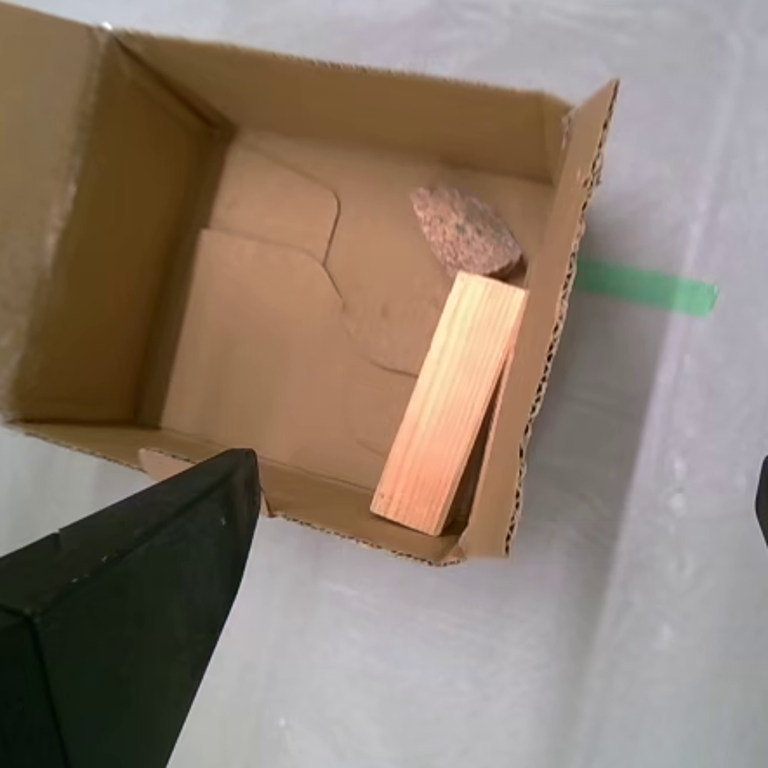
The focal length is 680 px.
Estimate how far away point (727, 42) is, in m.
0.383
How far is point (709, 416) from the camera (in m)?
0.364
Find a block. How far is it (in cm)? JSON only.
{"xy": [476, 332], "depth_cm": 31.8}
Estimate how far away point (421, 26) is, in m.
0.413
